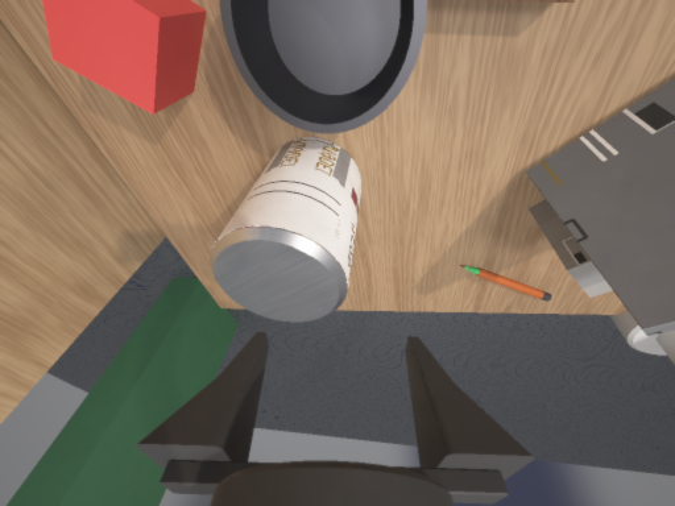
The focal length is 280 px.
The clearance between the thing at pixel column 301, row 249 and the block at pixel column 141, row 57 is 6.5 centimetres.
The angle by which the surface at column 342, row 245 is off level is 90 degrees.
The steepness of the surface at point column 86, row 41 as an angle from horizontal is 0 degrees.
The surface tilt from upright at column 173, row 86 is 0 degrees.
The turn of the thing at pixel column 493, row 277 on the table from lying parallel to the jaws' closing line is 19 degrees.
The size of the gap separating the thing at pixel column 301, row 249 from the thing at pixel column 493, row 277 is 11.7 centimetres.
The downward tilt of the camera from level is 45 degrees.
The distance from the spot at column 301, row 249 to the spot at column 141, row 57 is 12.5 centimetres.
